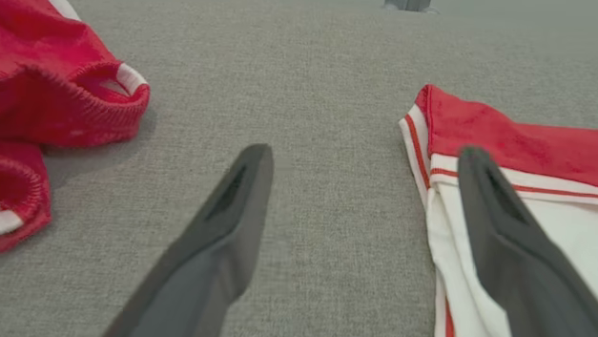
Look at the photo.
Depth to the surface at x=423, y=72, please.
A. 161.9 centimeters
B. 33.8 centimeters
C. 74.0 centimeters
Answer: B.
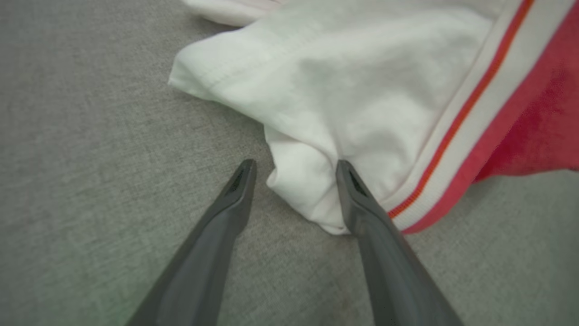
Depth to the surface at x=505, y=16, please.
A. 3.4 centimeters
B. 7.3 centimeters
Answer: B.
